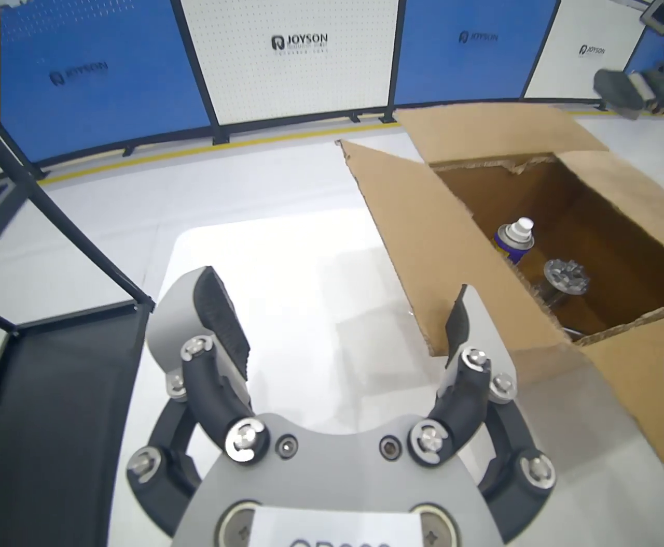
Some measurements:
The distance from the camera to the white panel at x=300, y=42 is 169 centimeters.
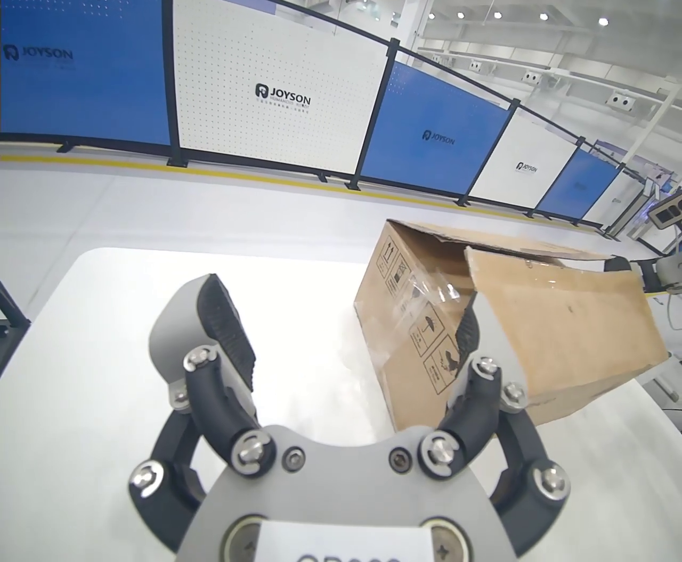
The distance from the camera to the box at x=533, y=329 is 22 centimeters.
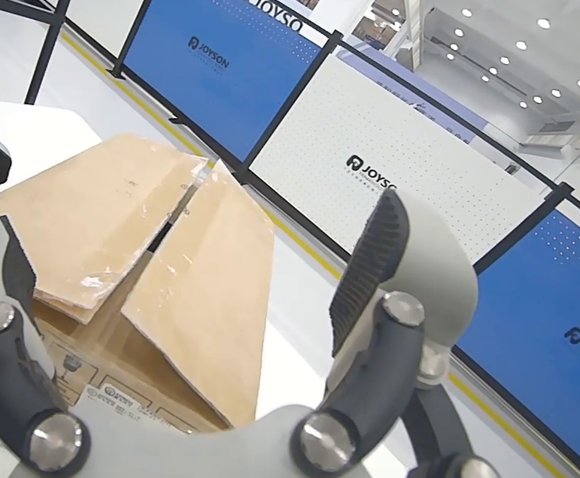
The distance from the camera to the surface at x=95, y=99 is 208 centimeters.
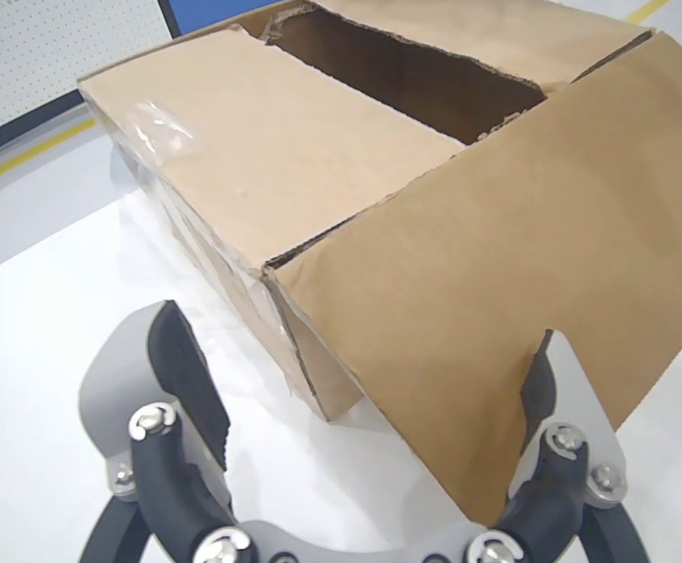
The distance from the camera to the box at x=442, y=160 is 17 centimeters.
